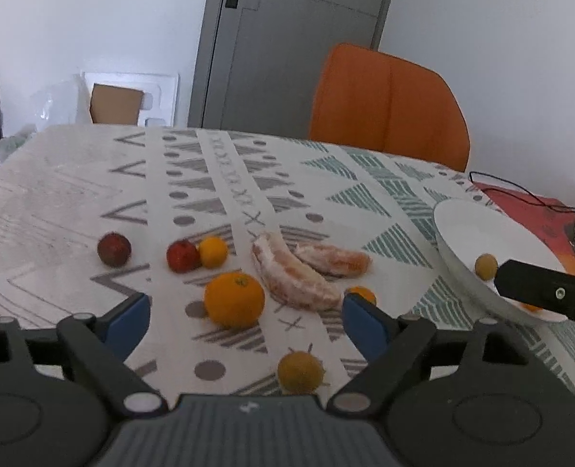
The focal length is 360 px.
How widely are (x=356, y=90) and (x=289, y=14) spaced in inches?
38.02

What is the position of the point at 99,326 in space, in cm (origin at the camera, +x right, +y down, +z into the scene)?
(-5.6, 2.9, 9.5)

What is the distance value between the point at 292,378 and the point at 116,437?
15.7cm

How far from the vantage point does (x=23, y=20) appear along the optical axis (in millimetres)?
1050

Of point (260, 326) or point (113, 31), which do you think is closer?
point (260, 326)

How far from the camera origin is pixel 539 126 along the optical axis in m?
0.84

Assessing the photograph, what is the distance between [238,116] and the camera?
5.413 feet

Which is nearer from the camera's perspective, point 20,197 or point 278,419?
point 278,419

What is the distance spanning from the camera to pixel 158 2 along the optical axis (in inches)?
48.38

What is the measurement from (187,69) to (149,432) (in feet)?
5.45

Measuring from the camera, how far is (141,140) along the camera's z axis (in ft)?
1.35

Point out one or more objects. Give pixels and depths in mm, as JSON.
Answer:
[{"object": "large orange", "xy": [233, 300], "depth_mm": 213}, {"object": "patterned worktop", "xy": [26, 220], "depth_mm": 243}]

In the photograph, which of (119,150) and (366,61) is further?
(366,61)

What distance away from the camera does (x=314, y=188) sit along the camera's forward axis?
405mm

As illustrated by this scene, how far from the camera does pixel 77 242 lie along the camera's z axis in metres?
0.24

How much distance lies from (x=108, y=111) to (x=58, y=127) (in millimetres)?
1196

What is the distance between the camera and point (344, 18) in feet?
4.89

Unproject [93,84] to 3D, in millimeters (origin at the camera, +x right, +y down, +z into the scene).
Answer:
(-859, -666, 1328)
